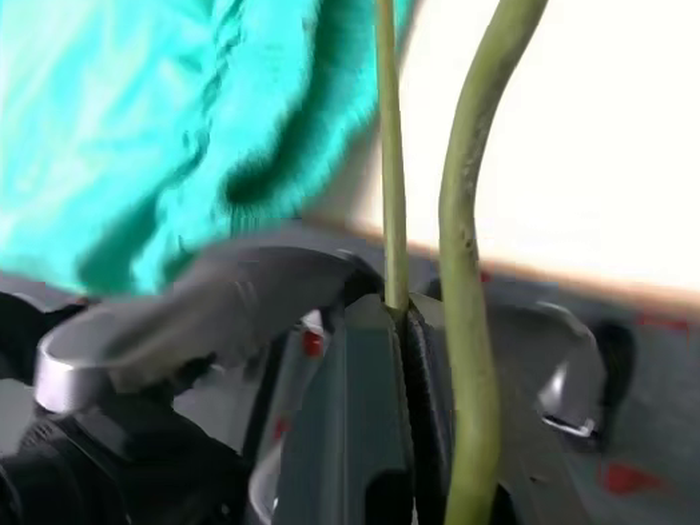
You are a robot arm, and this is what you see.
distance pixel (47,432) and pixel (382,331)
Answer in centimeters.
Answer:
28.0
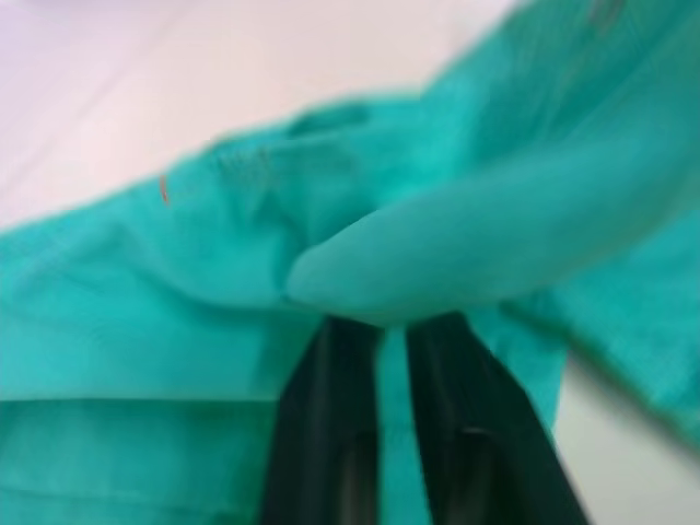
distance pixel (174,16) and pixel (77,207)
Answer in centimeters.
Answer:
21.8
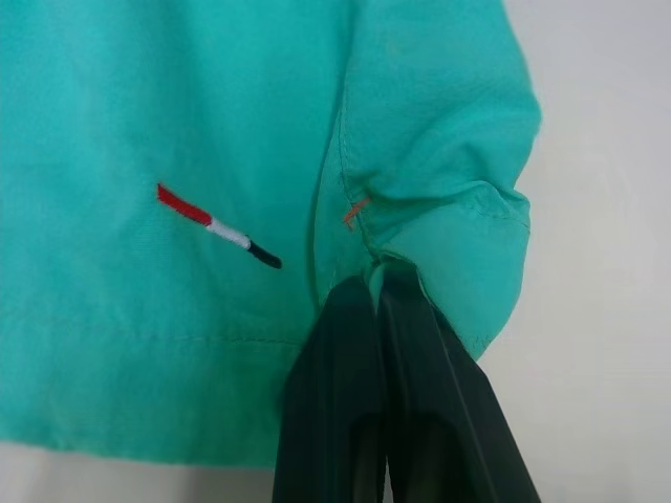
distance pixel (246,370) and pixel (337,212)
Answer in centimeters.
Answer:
4.1
